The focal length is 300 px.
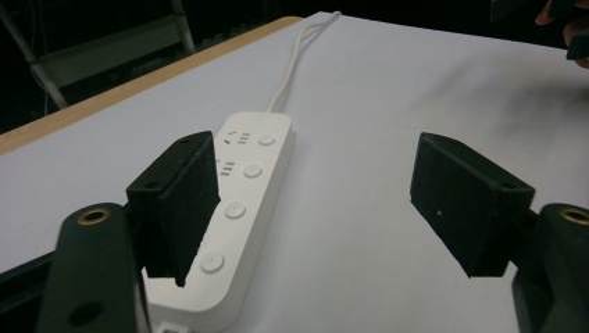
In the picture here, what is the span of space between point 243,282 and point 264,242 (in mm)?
41

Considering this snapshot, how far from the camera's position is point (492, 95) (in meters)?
0.378

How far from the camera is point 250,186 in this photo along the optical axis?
240 mm

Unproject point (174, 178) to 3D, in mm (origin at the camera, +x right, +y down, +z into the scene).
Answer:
(-31, 3, 78)

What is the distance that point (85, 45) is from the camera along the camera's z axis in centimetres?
153.3

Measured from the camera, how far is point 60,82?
1.496 metres

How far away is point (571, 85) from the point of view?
383 mm

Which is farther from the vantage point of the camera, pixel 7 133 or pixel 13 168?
pixel 7 133

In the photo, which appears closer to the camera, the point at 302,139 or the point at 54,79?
the point at 302,139

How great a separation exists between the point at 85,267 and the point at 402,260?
0.664 ft

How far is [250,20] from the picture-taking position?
7.006 ft

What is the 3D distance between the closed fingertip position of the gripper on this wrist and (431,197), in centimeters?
4.4

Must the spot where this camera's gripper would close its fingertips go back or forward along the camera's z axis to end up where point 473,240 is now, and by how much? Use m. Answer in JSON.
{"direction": "back", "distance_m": 0.026}

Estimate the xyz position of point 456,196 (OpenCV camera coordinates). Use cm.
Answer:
(4.7, 0.9, 8.7)

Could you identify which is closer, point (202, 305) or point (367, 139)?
point (202, 305)

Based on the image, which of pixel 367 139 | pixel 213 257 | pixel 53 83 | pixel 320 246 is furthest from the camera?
pixel 53 83

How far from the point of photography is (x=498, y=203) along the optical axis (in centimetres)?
7.3

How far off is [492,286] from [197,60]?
540 millimetres

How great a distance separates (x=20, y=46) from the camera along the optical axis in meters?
1.282

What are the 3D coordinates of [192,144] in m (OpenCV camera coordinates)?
(-0.033, -0.007, 0.097)

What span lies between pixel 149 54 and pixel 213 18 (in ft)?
1.560

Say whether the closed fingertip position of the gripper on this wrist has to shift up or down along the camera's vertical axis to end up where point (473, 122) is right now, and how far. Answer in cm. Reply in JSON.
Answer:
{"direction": "up", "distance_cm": 4.5}

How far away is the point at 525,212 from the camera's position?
74 mm

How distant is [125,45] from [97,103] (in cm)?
151.4

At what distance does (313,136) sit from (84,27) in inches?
67.84

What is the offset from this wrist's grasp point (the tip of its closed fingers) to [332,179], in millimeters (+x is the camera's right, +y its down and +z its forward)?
(31, 17, 174)

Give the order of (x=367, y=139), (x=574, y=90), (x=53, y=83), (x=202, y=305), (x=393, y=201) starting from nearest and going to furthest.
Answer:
1. (x=202, y=305)
2. (x=393, y=201)
3. (x=367, y=139)
4. (x=574, y=90)
5. (x=53, y=83)
